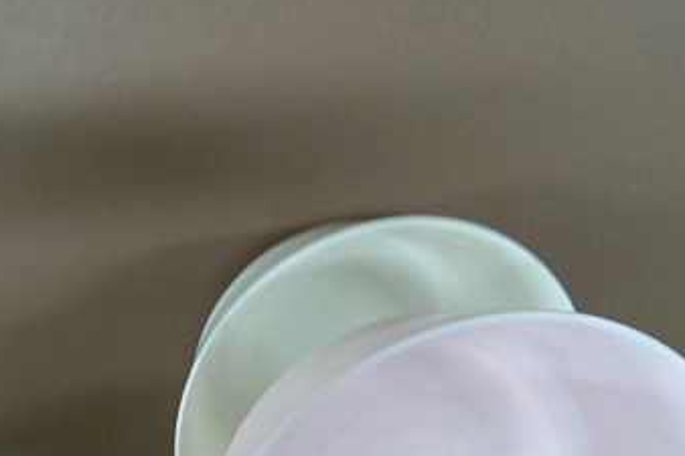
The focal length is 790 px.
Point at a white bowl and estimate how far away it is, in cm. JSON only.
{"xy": [335, 280], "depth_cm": 24.3}
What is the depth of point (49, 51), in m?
0.21
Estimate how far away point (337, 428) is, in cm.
20.9
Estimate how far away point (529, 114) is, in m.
0.24
